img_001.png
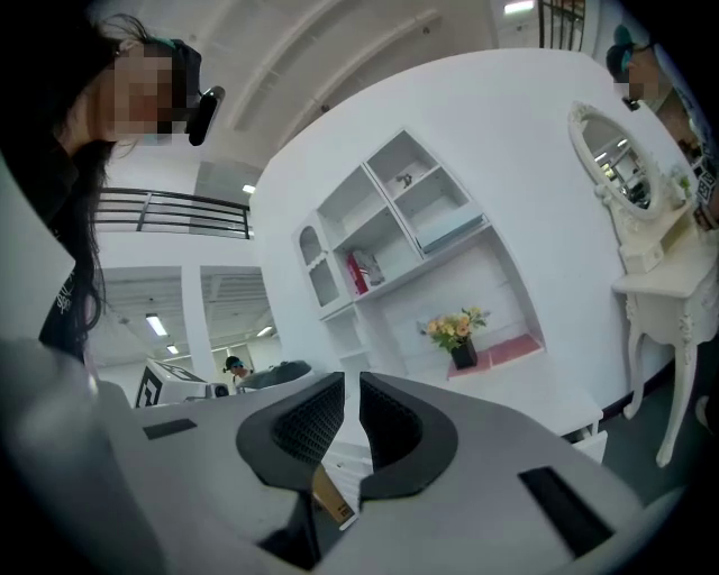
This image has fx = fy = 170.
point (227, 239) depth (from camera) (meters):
1.944
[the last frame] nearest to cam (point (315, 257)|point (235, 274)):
point (315, 257)
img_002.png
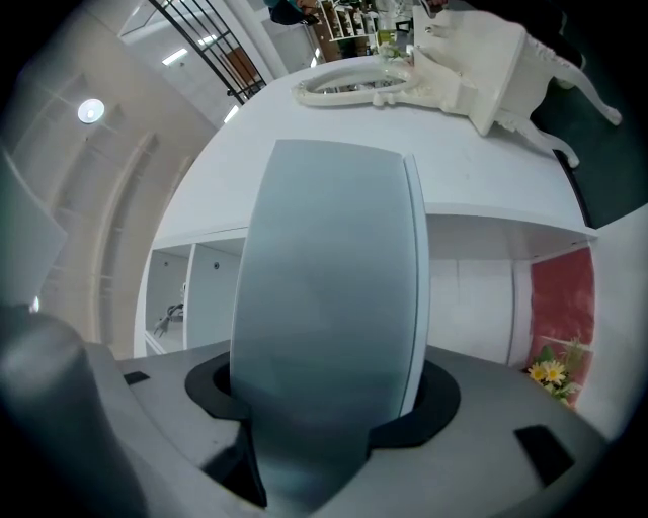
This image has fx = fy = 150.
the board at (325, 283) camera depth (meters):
0.064
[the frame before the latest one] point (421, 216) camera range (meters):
0.879
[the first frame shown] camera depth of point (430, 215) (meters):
0.849
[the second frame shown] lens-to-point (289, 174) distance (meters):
0.075
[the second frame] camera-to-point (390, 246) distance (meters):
0.067
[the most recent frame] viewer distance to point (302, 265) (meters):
0.066
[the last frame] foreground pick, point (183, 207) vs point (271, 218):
point (271, 218)
